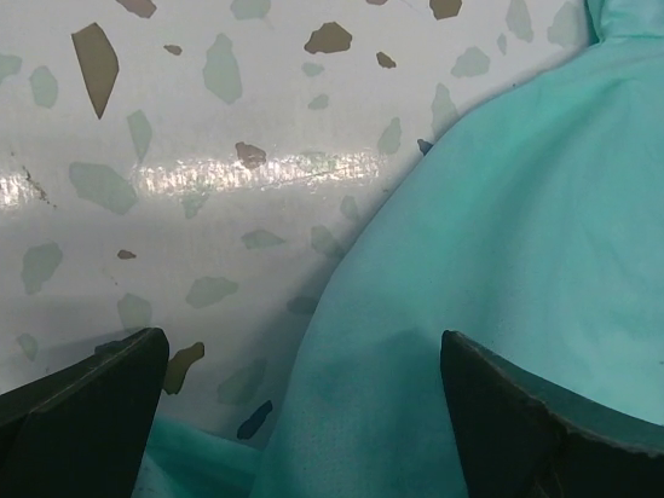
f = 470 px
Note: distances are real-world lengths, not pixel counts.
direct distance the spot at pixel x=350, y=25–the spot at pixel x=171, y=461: 16 cm.
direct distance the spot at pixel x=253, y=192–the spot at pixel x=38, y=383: 9 cm.
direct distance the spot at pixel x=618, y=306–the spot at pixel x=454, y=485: 14 cm.
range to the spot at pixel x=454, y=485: 14 cm.
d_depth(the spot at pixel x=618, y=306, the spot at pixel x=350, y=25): 5 cm.
